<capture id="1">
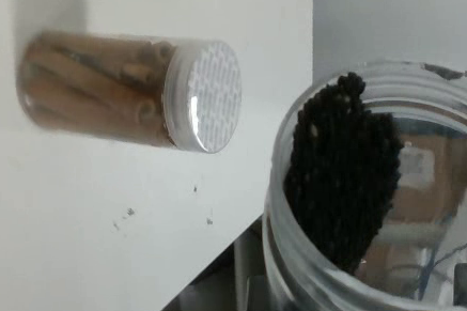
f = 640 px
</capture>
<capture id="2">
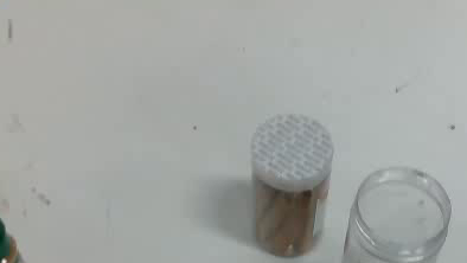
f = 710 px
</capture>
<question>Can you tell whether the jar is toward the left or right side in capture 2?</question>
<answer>right</answer>
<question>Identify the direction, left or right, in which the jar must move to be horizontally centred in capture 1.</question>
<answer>right</answer>
